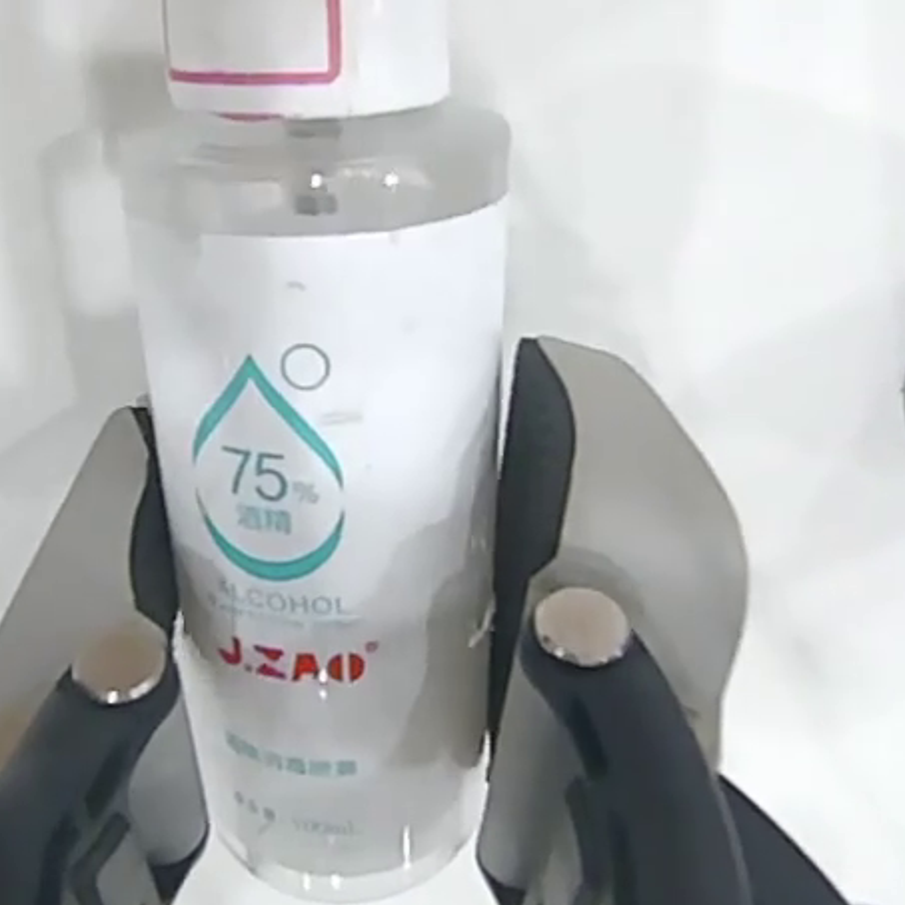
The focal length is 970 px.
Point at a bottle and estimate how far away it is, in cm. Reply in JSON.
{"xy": [314, 210], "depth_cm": 8.3}
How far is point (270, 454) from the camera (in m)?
0.093
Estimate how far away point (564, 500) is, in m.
0.097
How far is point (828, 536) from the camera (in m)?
0.152
